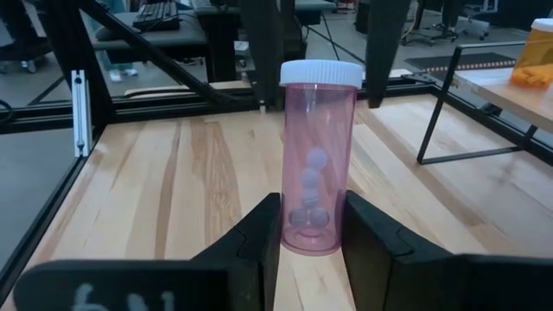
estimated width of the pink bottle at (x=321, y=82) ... 2.2 centimetres
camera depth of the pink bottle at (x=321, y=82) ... 8.4 centimetres
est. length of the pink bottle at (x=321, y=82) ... 6.4 centimetres
